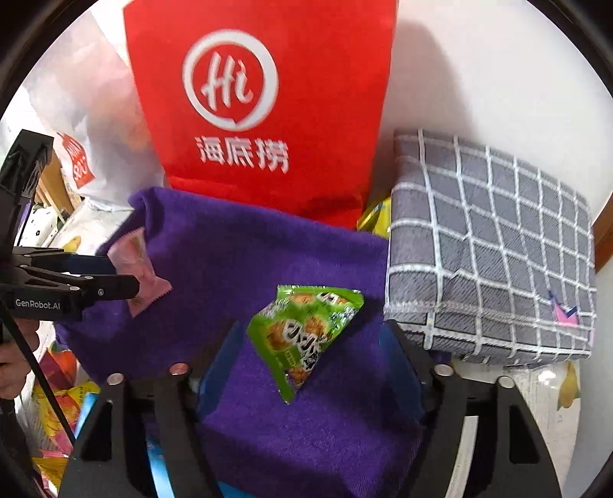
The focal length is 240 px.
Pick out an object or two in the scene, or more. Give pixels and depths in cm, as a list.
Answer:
- green snack packet (303,337): 14.1 cm
- grey checked cloth (494,245): 16.7 cm

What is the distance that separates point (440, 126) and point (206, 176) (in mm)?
270

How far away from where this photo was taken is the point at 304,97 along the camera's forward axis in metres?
0.130

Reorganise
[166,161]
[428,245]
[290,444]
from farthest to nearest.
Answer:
1. [166,161]
2. [428,245]
3. [290,444]

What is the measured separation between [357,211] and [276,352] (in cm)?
13.9

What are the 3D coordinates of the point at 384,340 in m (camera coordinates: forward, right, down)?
(0.105, 0.035, 0.038)

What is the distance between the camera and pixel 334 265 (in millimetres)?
208

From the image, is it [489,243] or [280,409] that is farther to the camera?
[489,243]

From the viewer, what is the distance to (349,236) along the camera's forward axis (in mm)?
198

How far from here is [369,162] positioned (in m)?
0.164

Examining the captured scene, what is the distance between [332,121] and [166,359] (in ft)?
0.729

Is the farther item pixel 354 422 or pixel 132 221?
pixel 132 221

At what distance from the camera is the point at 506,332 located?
0.129 metres

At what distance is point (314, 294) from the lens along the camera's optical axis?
0.154 m

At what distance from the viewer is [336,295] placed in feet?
0.523

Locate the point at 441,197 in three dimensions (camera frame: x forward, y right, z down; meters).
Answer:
(0.185, 0.117, -0.057)

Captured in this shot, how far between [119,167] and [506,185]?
1.498 feet

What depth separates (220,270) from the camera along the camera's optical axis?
0.210 m
